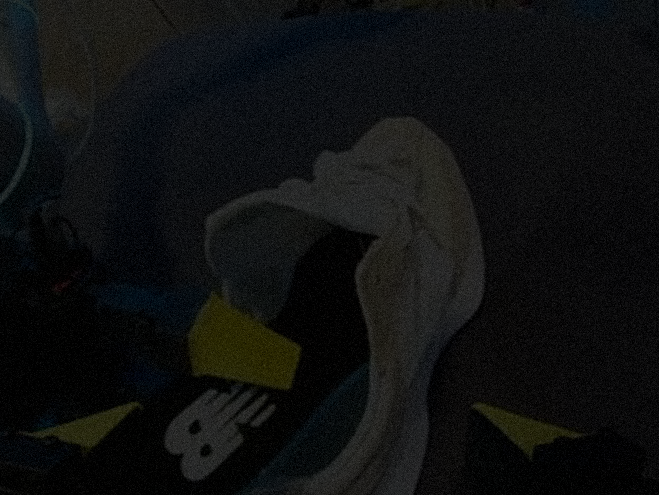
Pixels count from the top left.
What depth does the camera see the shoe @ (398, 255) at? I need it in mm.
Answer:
199 millimeters
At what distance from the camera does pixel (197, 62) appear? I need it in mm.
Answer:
733 millimeters
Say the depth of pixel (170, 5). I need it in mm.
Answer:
1896 millimeters
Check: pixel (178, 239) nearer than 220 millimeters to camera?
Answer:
nope
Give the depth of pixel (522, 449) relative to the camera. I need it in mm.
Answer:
78 millimeters
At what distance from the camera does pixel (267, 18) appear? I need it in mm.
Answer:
2314 millimeters
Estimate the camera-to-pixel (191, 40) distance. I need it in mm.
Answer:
833 millimeters
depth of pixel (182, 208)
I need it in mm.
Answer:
476 millimeters
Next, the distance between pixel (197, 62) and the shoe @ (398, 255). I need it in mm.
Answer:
685 millimeters
